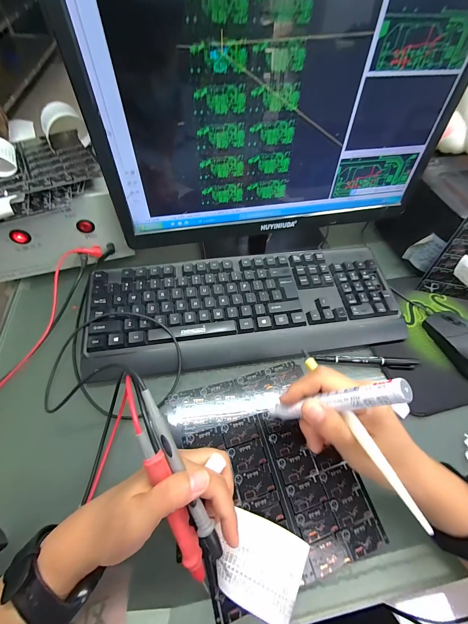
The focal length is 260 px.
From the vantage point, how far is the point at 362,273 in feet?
1.315

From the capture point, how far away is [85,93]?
24.8 cm

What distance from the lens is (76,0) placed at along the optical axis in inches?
8.21

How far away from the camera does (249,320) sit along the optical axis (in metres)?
0.351

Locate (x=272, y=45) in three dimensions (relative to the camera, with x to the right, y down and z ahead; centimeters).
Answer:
(3.7, -25.7, 25.3)

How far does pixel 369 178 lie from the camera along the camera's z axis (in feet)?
1.239

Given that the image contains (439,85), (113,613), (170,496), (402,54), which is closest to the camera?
(170,496)

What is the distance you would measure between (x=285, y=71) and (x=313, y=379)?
307mm

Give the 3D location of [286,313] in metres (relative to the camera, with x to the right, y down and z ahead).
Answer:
(0.072, 0.002, 0.360)

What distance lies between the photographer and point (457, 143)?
41.0 cm

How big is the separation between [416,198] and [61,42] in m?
0.475

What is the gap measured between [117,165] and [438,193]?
0.443 metres

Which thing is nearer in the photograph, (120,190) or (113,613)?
(113,613)

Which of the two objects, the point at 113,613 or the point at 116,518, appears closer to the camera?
the point at 116,518

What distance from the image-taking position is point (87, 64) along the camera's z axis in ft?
0.773

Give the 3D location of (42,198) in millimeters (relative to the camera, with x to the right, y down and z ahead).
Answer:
(-226, -134, 309)

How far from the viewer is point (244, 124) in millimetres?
295

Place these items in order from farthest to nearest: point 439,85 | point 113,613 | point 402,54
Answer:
point 439,85
point 402,54
point 113,613

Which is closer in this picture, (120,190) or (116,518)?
(116,518)

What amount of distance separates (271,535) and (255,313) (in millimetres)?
231

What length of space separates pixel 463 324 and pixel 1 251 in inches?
25.02

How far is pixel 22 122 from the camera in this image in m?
0.385

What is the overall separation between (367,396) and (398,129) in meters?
0.355
